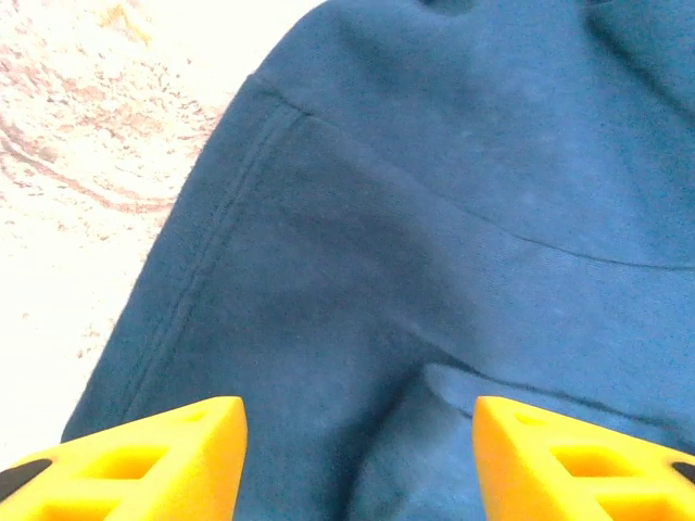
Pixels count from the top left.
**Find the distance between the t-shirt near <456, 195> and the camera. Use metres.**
0.126 m

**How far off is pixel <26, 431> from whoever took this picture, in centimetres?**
11.2 cm

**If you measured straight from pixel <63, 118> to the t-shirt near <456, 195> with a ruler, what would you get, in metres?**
0.110 m

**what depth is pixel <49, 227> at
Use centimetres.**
11.2 cm

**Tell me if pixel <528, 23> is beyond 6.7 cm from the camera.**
yes

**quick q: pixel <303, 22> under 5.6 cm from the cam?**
no

